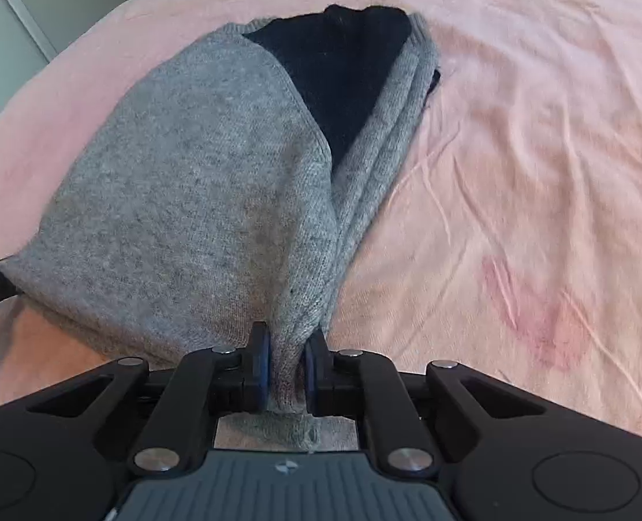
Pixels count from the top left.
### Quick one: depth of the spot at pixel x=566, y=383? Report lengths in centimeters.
about 12.7 cm

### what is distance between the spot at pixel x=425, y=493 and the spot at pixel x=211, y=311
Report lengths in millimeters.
about 117 mm

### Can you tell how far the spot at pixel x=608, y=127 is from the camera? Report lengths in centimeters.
about 17.7 cm

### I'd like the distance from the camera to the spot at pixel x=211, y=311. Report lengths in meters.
about 0.155 m

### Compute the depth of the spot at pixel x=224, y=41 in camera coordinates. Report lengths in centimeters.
about 29.8 cm

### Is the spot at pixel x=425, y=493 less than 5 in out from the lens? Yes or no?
yes

